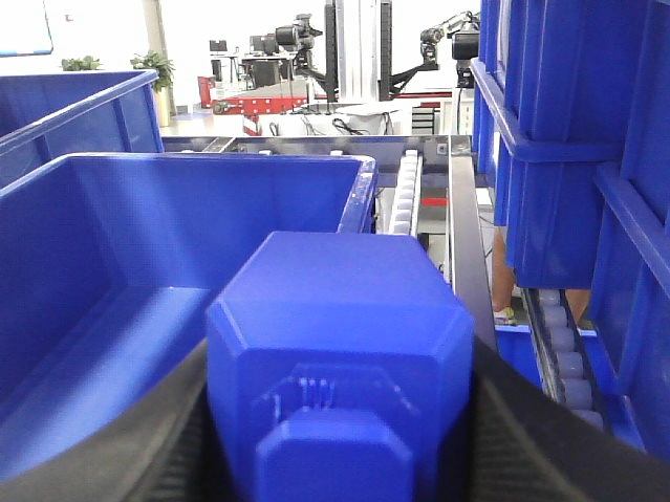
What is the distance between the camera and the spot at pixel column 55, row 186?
0.552 meters
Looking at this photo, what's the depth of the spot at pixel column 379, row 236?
0.136 meters
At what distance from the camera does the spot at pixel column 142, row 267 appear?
0.632 meters
